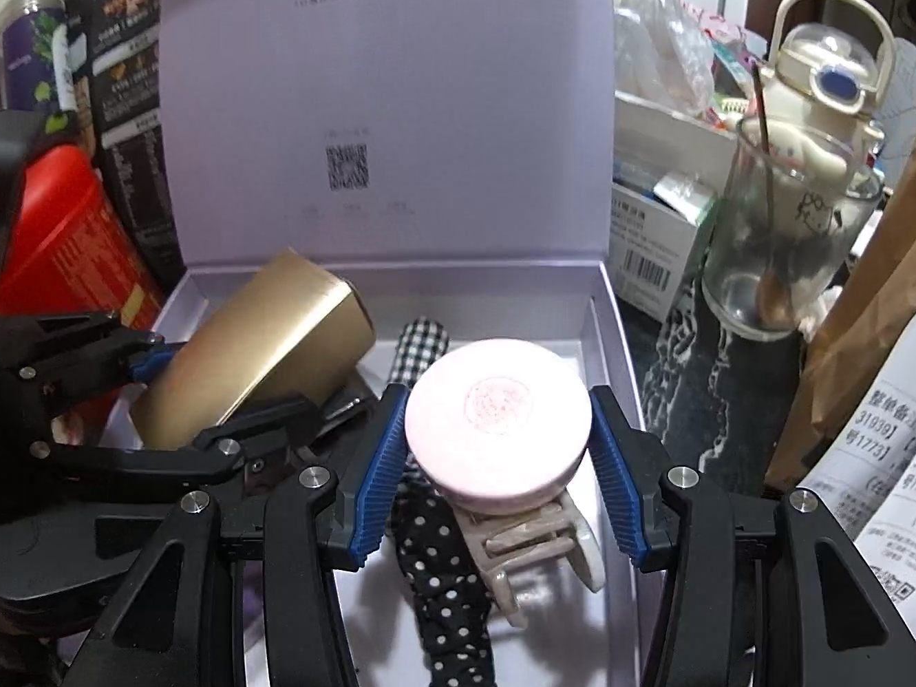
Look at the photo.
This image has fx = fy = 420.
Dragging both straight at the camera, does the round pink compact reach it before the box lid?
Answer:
yes
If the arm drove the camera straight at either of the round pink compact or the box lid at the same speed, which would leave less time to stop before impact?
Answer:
the round pink compact
